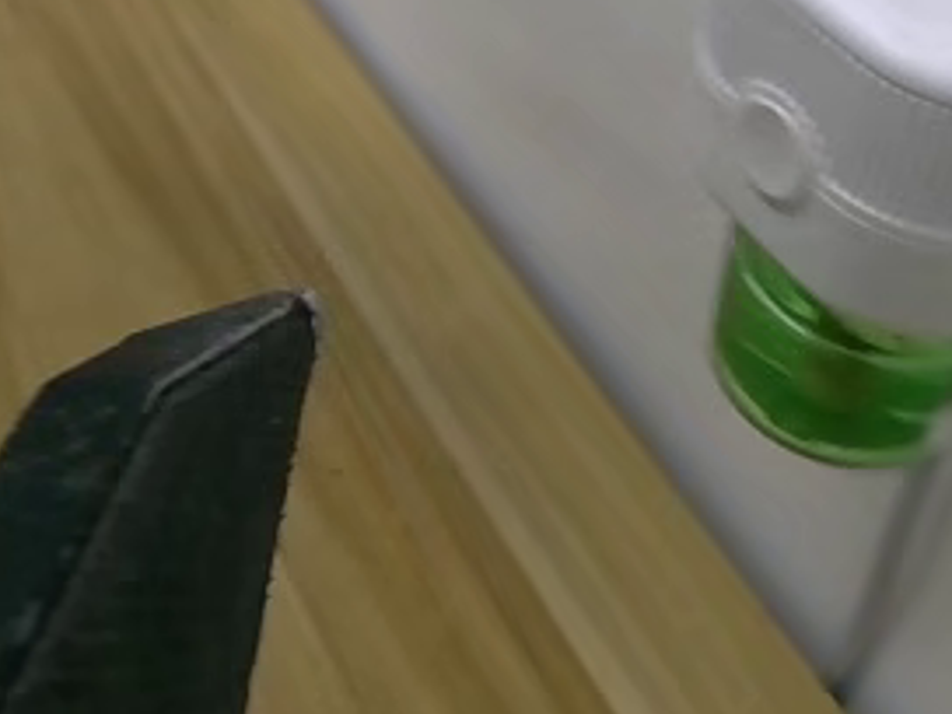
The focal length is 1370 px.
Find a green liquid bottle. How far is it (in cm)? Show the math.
Pixel: (841, 351)
Edges: (715, 317), (940, 412)
Span in pixels = √((940 − 715)² + (412 − 317)²) = 244 px
Physical span ≈ 3.3 cm
Depth = focal length × physical span / span in pixels = 1370 × 3.3 / 244 = 18.5 cm
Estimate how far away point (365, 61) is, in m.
0.541
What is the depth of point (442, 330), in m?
0.450
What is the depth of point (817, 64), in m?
0.151
